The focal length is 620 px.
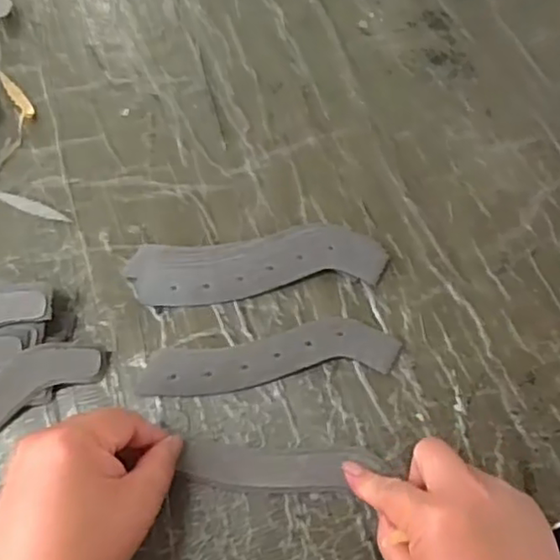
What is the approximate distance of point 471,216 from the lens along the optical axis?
1.504 ft

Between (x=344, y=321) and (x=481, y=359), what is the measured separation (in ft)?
0.307

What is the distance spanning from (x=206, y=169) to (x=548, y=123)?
27.2 centimetres

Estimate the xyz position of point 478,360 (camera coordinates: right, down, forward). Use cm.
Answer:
(13.2, 5.3, 41.6)

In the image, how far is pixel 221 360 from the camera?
40.6 cm

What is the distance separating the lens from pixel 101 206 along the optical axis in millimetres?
455

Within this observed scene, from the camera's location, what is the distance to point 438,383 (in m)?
0.410

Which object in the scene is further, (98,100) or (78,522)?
(98,100)

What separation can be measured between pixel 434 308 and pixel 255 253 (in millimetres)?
128

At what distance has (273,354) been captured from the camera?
407 mm

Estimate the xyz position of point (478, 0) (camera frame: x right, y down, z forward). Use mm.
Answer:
(176, -248, 538)

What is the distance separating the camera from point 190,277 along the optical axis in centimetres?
42.2

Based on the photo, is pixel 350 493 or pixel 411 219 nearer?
pixel 350 493

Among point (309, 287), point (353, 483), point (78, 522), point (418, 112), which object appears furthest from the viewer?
point (418, 112)

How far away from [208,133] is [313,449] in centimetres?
24.9

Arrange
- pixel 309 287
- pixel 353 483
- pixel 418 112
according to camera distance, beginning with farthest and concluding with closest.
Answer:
pixel 418 112 > pixel 309 287 > pixel 353 483

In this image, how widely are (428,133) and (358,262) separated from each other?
129 mm

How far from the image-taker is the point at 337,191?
461 millimetres

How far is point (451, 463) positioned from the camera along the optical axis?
0.344 m

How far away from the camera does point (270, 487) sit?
384mm

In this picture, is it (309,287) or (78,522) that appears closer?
(78,522)

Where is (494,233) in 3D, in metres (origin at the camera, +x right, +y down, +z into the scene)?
(0.157, -0.034, 0.454)

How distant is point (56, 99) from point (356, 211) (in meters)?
0.253
